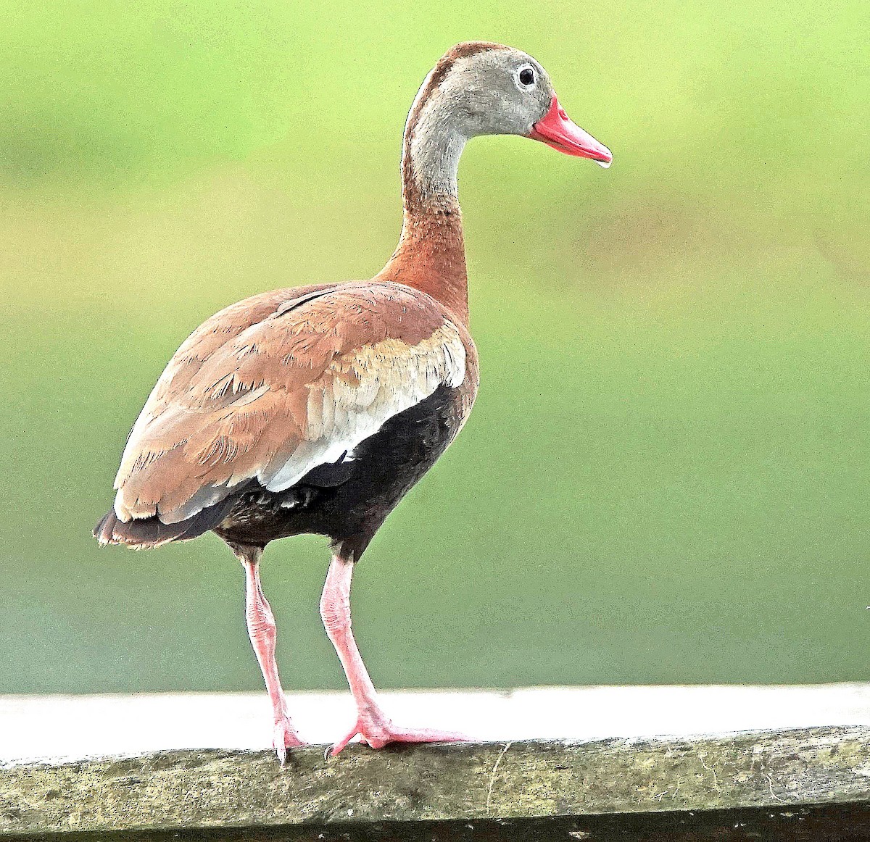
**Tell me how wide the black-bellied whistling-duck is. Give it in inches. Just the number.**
5.6

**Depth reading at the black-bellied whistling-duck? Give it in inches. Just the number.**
36.0

